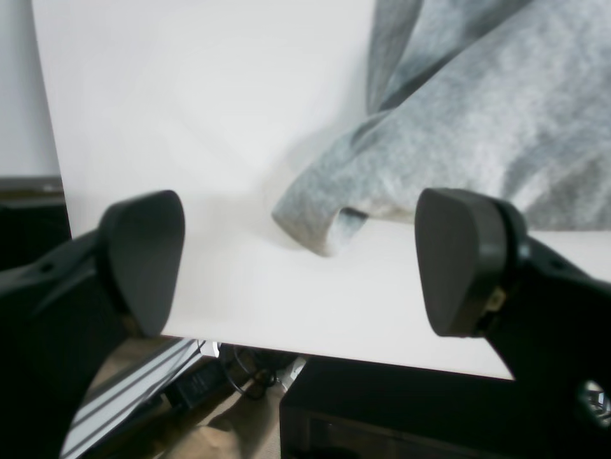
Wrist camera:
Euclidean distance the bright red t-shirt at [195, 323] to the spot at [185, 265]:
Not visible
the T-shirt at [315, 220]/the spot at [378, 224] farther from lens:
The spot at [378, 224]
